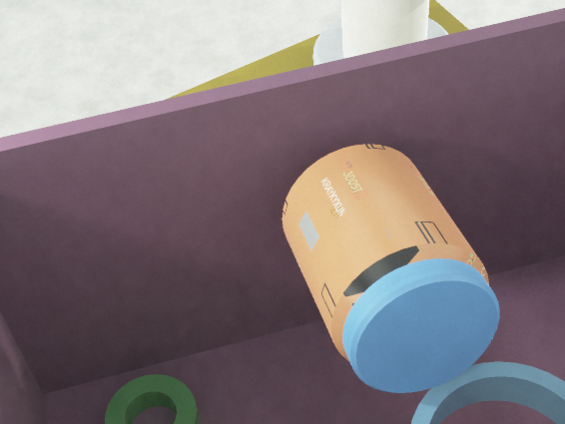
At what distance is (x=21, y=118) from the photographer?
1.930 metres

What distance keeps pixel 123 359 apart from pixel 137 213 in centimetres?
13.8

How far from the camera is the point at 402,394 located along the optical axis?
60.2 cm

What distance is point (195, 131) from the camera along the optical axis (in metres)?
0.481

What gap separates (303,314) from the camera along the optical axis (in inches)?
24.84

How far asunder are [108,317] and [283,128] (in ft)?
0.563

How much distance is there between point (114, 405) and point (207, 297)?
8.8 centimetres

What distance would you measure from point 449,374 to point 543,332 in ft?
0.646

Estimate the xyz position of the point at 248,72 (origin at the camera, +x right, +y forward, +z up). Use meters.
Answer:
(-0.030, 0.814, 0.120)

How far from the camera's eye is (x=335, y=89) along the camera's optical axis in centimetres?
48.6

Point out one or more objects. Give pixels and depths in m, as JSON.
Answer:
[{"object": "jar", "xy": [388, 269], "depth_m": 0.421}]

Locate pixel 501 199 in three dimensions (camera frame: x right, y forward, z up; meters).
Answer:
(0.137, 0.594, 0.008)

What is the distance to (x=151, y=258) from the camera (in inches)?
21.51

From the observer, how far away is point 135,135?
1.550 ft

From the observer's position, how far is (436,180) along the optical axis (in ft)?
1.847
